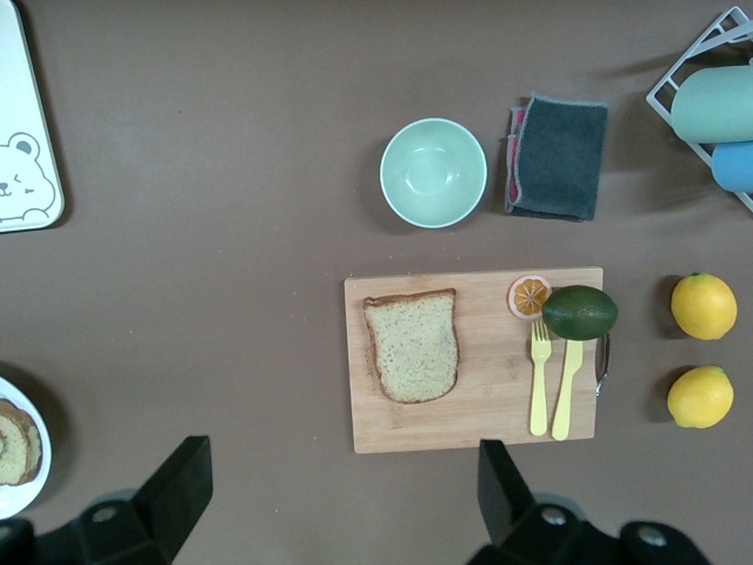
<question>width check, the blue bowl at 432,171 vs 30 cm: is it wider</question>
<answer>No.</answer>
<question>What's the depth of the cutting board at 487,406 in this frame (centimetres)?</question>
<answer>The camera sees the cutting board at 487,406 at a depth of 60 cm.</answer>
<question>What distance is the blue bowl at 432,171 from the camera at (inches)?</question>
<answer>Relative to the camera, the blue bowl at 432,171 sits at a depth of 22 in.</answer>
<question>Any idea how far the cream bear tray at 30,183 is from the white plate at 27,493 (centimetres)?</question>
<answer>The cream bear tray at 30,183 and the white plate at 27,493 sit about 40 cm from each other.</answer>
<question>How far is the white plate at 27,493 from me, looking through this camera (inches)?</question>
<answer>In camera coordinates, the white plate at 27,493 has a depth of 23 in.</answer>
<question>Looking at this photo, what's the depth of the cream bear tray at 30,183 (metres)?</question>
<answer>In camera coordinates, the cream bear tray at 30,183 has a depth of 0.54 m.</answer>
